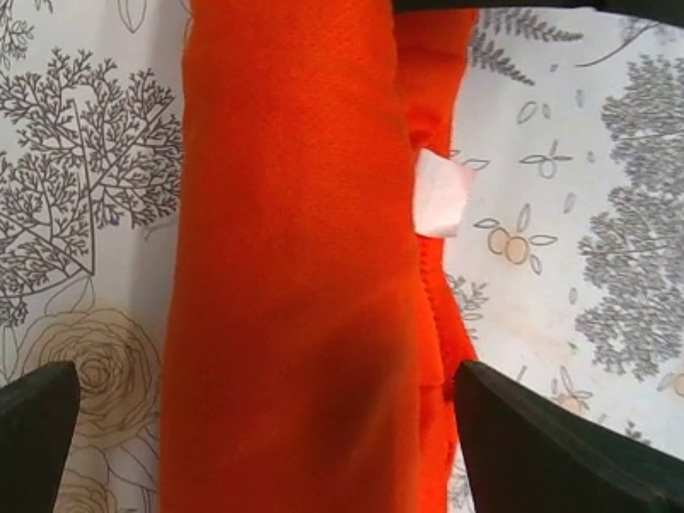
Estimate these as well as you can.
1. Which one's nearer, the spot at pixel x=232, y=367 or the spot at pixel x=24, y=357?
the spot at pixel x=232, y=367
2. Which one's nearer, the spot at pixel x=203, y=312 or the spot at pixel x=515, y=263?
the spot at pixel x=203, y=312
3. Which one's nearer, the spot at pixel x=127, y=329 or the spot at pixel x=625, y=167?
the spot at pixel x=127, y=329
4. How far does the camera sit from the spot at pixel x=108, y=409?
about 184mm
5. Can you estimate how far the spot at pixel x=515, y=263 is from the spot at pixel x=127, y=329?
about 133mm
